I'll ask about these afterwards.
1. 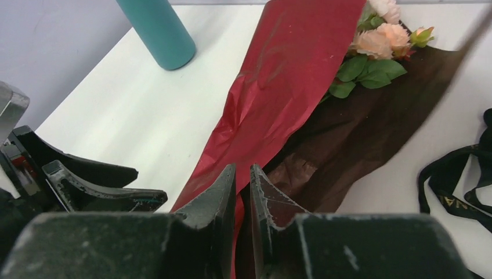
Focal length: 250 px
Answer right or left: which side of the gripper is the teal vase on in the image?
left
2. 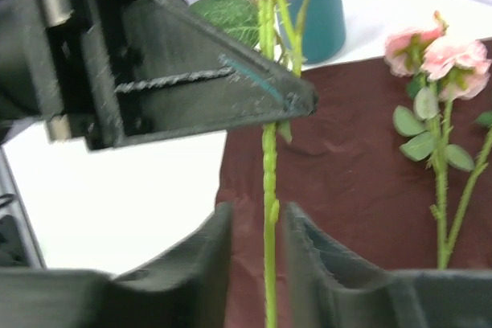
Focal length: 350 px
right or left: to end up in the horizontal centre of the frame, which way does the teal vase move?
left
